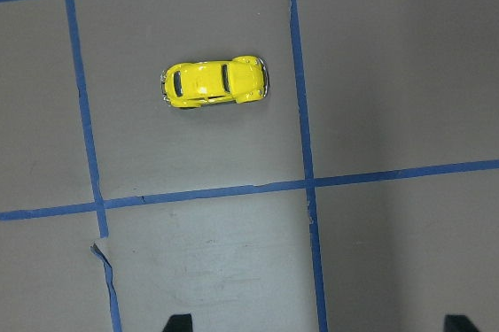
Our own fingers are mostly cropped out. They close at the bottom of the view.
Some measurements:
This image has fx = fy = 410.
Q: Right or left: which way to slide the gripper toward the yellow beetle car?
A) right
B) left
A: B) left
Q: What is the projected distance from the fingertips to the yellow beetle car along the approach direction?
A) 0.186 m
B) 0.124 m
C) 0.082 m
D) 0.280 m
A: D) 0.280 m
